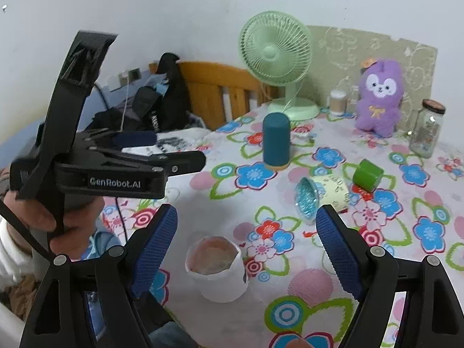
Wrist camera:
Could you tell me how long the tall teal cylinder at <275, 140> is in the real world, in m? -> 0.112
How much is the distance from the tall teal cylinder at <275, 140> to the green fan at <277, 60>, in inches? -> 9.6
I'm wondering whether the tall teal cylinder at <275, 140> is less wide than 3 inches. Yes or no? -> yes
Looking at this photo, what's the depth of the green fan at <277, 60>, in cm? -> 51.4
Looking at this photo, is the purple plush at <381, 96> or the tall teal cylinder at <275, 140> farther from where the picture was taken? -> purple plush
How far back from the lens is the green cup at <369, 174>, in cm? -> 33.7
